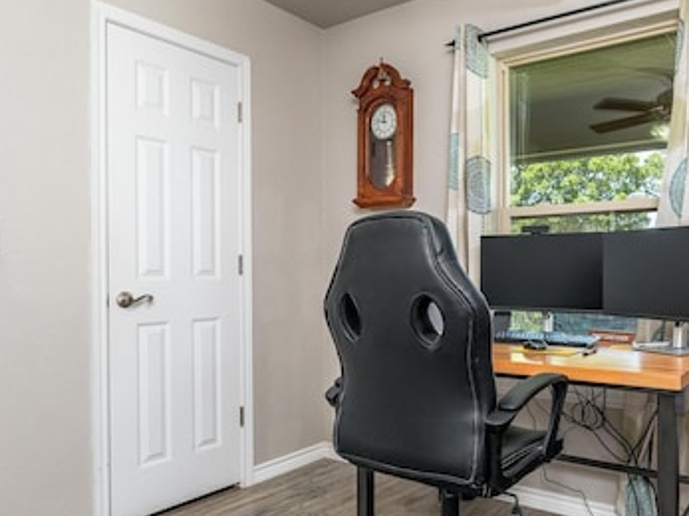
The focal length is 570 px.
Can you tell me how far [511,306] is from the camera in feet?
8.09

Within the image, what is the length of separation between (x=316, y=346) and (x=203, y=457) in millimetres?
895

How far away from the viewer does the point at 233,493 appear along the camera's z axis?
3.02 m

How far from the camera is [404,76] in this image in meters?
3.18

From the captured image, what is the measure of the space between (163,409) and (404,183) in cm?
162

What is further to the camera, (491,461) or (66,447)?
(66,447)

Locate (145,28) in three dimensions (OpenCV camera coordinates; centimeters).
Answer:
(-85, -102, 280)

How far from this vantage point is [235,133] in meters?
3.13

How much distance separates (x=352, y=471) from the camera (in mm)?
3220

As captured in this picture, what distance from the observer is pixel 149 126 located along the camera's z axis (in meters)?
2.81

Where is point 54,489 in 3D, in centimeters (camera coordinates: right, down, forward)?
(-110, 91, 248)

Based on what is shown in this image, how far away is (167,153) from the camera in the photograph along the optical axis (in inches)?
113

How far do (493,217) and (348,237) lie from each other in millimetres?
1398

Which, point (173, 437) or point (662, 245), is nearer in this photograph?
point (662, 245)

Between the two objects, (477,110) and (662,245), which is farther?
(477,110)

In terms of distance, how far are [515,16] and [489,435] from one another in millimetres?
2142

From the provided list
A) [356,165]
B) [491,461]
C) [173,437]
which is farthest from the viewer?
[356,165]

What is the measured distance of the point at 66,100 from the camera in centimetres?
256

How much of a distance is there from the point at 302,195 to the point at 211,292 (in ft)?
2.68

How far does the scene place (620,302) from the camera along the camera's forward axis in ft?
6.78

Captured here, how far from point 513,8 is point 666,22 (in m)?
0.74

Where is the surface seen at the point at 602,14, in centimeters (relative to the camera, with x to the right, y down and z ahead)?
(115, -108, 239)

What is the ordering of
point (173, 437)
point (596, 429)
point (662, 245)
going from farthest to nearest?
point (173, 437) → point (596, 429) → point (662, 245)
